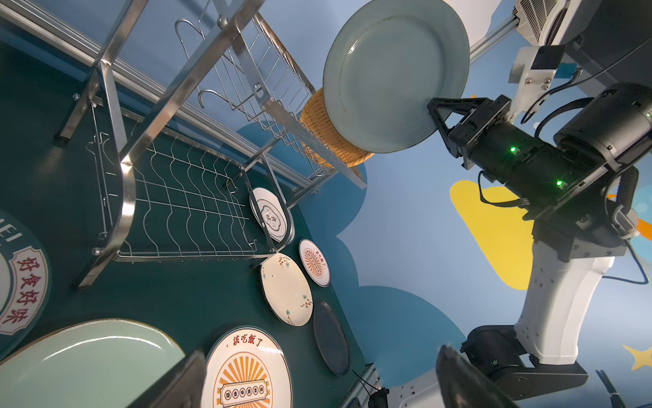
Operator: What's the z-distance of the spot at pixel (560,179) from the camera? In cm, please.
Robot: 24.7 centimeters from the camera.
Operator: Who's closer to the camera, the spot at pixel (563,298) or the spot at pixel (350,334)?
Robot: The nearer one is the spot at pixel (563,298).
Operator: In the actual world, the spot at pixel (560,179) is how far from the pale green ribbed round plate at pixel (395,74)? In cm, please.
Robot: Approximately 24.8 centimeters.
